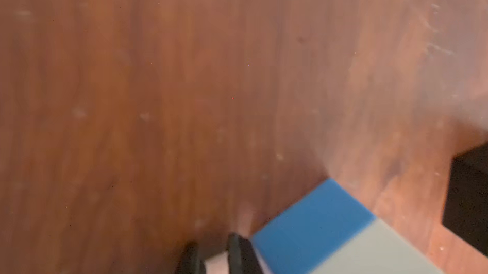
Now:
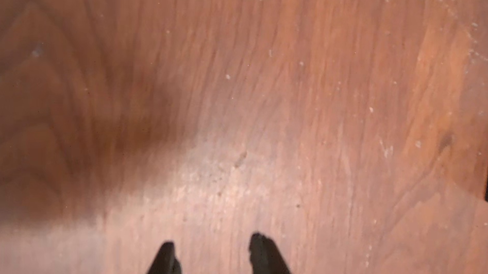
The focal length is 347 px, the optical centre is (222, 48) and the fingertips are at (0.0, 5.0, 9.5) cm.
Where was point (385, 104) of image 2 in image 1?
[302, 144]
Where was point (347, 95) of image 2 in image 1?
[237, 145]
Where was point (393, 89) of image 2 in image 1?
[314, 121]
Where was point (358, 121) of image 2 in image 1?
[260, 177]
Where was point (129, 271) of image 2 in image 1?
out of view
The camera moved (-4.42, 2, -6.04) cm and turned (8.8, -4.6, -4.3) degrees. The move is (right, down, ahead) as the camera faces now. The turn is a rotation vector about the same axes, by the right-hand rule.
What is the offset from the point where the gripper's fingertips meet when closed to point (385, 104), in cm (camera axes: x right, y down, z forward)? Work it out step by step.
Same point in image 1: (302, 144)
Lens distortion: small
With the camera's turn undone = (302, 144) rotated by (-8.8, 4.6, 4.3) degrees = (327, 215)
Shift in y = 215 - 104 = 111 px
Pixels from centre = 215 - 48 = 167 px
Depth = (focal length * move down - pixels from centre * move ahead) / shift = (347 * 2 - 167 * (-6.04)) / 111 = (694 - (-1008.68)) / 111 = 1702.68 / 111 = 15.3 cm
Right of the camera ~ 7.2 cm
Down from the camera ~ 2.3 cm
Offset = (right, down, depth) - fingertips = (7.2, 2.3, 15.3) - (0.0, 5.0, 9.5) = (7.2, -2.7, 5.8) cm
Between the fingers? no
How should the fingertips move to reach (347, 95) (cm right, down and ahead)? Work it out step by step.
Same point in image 1: (237, 145)
Lens distortion: small
With the camera's turn undone = (237, 145) rotated by (-8.8, 4.6, 4.3) degrees = (257, 208)
Shift in y = 208 - 95 = 113 px
Pixels from centre = 208 - 48 = 160 px
Depth = (focal length * move down - pixels from centre * move ahead) / shift = (347 * 2 - 160 * (-6.04)) / 113 = (694 - (-966.4)) / 113 = 1660.4 / 113 = 14.7 cm
Right of the camera = (x - centre x) * depth / focal length = (347 - 222) * 14.7 / 347 = 5.3 cm
Down from the camera = (y - centre y) * depth / focal length = (95 - 48) * 14.7 / 347 = 2.0 cm
Offset = (right, down, depth) - fingertips = (5.3, 2.0, 14.7) - (0.0, 5.0, 9.5) = (5.3, -3.0, 5.2) cm
Between the fingers? no
